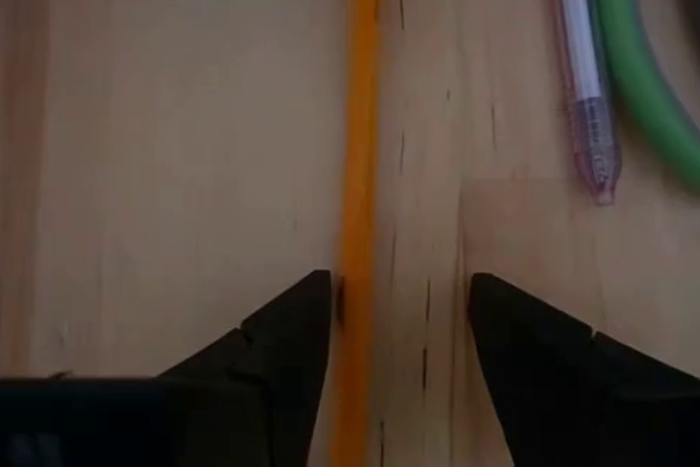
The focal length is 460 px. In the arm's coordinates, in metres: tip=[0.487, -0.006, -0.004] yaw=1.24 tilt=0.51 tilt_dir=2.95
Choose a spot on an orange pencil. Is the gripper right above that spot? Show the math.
Orange pencil: at (357, 250)
Spot straight below the gripper: (409, 298)
Error right in the picture ≈ -0.013 m
Error up in the picture ≈ 0.013 m
Picture right, in the arm's axes = (cos(yaw), sin(yaw)) = (cos(1.24), sin(1.24)) = (0.325, 0.946)
Picture up, in the arm's axes = (-sin(yaw), cos(yaw)) = (-0.946, 0.325)
Move = error right · picture right + error up · picture up = -0.013 · (0.325, 0.946) + 0.013 · (-0.946, 0.325) = (-0.017, -0.008) m
Target = tip + move = (0.487, -0.006) + (-0.017, -0.008) = (0.470, -0.014) m
Distance to move = √((-0.017)² + (-0.008)²) = 0.019 m
Lined up (within 0.02 m)? 0.019 < 0.02, so yes
